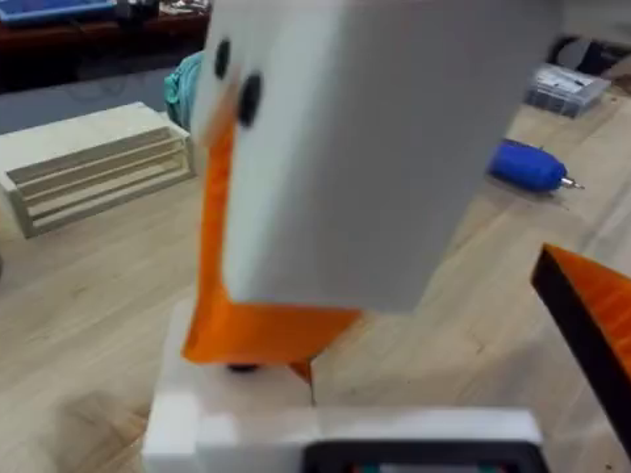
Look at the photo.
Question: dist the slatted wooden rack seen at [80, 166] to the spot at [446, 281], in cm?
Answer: The distance is about 36.9 cm.

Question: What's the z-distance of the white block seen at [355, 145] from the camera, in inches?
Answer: Estimated at 3.0 in.

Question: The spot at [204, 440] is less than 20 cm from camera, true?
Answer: Yes.

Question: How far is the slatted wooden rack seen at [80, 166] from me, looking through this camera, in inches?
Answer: Roughly 18.6 in from the viewpoint.

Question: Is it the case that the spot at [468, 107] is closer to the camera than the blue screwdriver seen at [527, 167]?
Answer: Yes.

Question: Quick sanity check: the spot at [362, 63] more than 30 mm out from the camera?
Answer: Yes.

